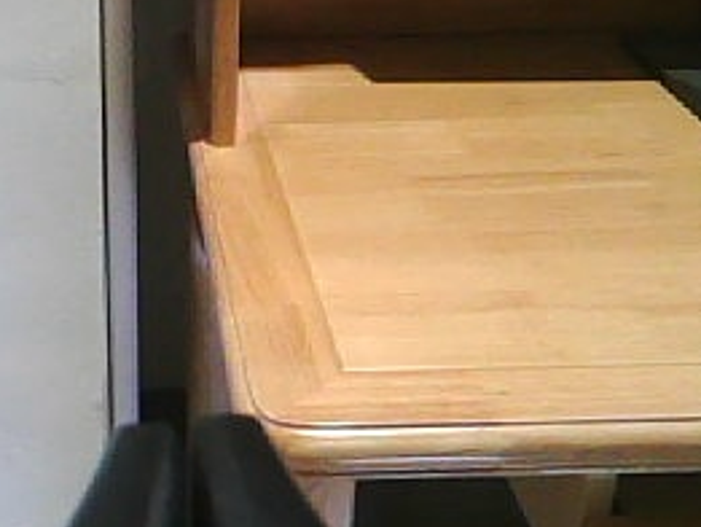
Input: Check which of point (x=699, y=313) and point (x=382, y=114) is farther from the camera. Return JSON.
Output: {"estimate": "point (x=382, y=114)"}
Input: point (x=508, y=291) further than 1100 mm from cam
Return JSON.
Output: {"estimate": false}
Input: Next: point (x=675, y=14) or point (x=431, y=157), which is closer to the camera? Return JSON.
Output: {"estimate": "point (x=431, y=157)"}
Input: Farther one, point (x=304, y=466) or point (x=449, y=149)? Return JSON.
Output: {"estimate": "point (x=449, y=149)"}
Input: In the actual world, point (x=675, y=14) is how far from point (x=382, y=114), in mm? Return JSON.
Output: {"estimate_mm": 304}
Input: What's the 3D distance point (x=304, y=466) to point (x=508, y=291), in mm? Return JSON.
Output: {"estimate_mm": 159}
